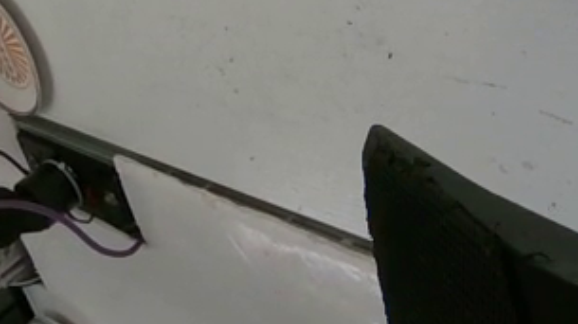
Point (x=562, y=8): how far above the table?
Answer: It's 0.000 m up.
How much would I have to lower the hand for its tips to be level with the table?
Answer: I'd estimate 0.258 m.
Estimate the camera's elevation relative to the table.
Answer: The camera is at 0.330 m.
